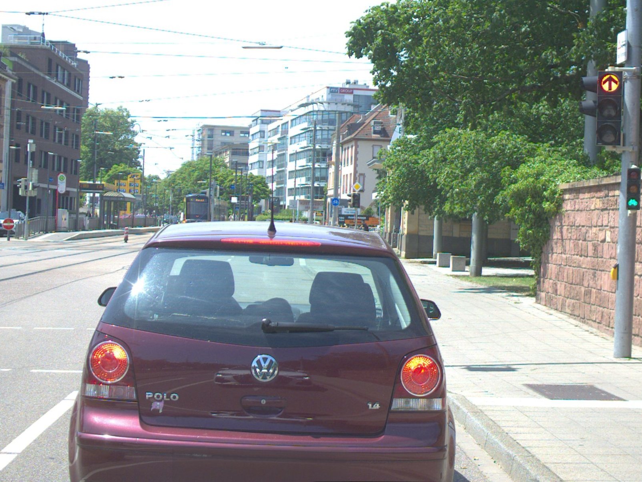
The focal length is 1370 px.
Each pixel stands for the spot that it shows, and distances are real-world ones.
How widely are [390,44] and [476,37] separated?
2477 mm

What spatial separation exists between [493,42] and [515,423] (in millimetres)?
18093

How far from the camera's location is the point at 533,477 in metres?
7.97

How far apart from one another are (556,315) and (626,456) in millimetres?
12613

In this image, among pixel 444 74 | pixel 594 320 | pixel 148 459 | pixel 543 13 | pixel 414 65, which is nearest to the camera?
pixel 148 459

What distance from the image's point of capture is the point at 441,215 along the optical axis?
51.3 metres

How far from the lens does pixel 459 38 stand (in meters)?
26.6

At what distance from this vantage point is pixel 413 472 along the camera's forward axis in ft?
17.6

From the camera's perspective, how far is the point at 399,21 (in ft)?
93.8

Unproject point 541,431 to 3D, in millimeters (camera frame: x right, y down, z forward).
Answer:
(1536, 1314, 9594)

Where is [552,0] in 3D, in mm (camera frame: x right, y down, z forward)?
(4297, -4434, 25593)

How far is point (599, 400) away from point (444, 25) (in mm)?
16087

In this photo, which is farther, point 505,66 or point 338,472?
point 505,66

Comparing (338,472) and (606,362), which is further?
(606,362)

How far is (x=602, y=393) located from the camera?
12055mm

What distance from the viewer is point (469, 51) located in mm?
27159

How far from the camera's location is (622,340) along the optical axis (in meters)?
17.9

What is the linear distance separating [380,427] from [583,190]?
53.5ft

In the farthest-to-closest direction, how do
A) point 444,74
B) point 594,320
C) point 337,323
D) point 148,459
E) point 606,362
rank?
point 444,74 > point 594,320 > point 606,362 > point 337,323 > point 148,459

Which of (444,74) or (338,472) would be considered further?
(444,74)

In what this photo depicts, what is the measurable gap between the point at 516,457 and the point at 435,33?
59.8 feet

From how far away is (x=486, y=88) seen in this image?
2964cm

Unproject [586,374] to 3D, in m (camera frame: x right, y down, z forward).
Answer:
(2.65, 1.33, 13.73)
